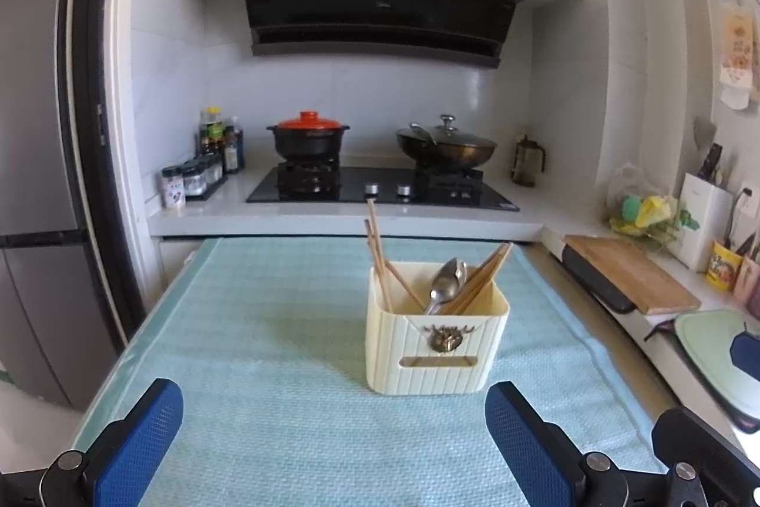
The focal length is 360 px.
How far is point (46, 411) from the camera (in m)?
1.158
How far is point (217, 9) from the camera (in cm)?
103.0
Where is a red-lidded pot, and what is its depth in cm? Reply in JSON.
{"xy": [306, 138], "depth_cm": 96.8}
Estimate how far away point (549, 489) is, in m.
0.064
